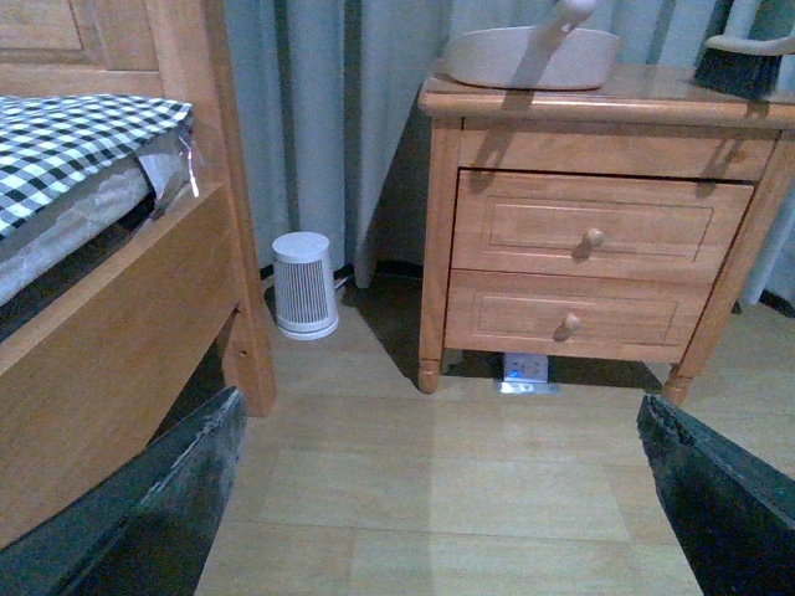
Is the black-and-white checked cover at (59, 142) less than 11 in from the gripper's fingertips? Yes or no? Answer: no
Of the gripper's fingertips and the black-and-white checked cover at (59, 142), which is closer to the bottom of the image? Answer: the gripper's fingertips
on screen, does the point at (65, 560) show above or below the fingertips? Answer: below
